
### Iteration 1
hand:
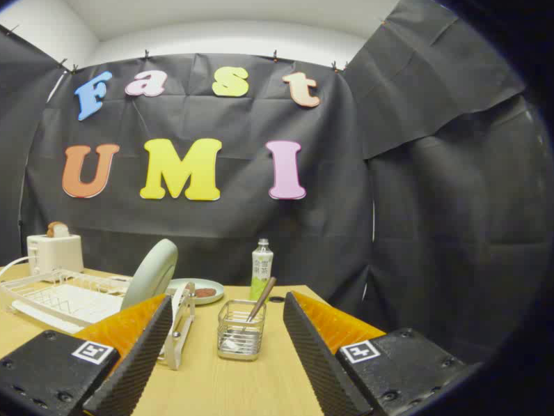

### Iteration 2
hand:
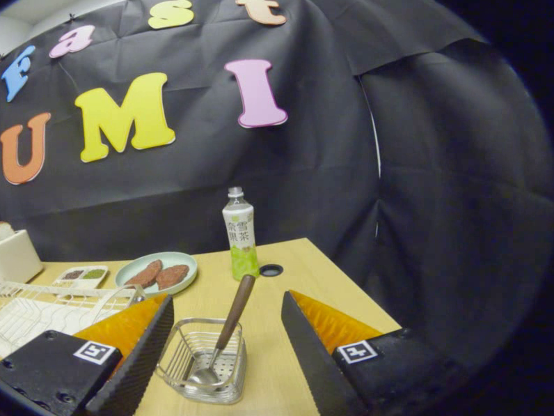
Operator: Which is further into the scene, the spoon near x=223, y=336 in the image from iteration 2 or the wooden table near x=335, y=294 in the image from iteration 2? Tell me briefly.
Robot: The wooden table, I'd say.
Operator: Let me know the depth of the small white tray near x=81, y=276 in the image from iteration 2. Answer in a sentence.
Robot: The depth is 0.395 m.
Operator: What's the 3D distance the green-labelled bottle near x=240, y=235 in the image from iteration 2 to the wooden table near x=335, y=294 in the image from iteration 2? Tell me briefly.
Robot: About 0.218 m apart.
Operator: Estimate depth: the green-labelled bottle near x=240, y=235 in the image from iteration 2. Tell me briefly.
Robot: Around 0.417 m.
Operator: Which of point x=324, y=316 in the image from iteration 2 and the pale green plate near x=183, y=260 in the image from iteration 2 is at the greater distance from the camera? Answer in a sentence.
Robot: The farther one is the pale green plate near x=183, y=260 in the image from iteration 2.
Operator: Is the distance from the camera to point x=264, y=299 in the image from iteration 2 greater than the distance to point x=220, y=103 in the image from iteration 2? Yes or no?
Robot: No
